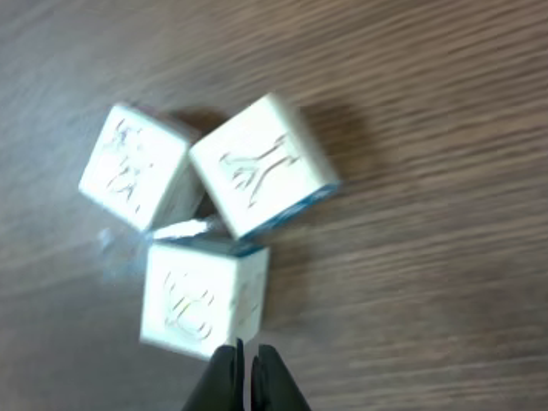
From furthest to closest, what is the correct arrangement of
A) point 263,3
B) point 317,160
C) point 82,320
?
point 82,320, point 263,3, point 317,160

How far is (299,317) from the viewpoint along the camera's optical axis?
0.554 ft

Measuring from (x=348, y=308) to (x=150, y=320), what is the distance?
6.3 cm

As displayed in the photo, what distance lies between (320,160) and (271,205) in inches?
0.81

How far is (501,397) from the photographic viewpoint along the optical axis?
152 millimetres

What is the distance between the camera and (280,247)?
0.17 meters

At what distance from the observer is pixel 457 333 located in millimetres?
154

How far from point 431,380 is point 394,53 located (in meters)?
0.10

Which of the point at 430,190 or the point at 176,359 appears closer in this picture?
the point at 430,190

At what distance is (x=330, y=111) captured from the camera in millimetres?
162

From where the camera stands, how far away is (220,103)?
17.3 cm

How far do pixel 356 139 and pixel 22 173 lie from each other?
0.14 m

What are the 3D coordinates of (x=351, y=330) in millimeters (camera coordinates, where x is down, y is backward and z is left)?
(40, -164, -25)

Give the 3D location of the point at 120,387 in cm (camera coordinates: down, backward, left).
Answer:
(7.0, -19.1, 5.9)

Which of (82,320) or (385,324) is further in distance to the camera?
(82,320)

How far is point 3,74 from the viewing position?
201 millimetres

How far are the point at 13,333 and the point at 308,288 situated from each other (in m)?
0.13

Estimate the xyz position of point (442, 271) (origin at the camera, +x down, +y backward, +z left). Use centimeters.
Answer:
(2.0, -15.4, -5.1)

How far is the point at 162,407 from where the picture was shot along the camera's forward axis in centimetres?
18.6

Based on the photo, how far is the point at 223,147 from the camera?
141 millimetres

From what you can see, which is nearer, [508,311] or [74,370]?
[508,311]

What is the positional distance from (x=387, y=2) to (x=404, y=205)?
2.49 inches

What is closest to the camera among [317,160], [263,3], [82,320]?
[317,160]
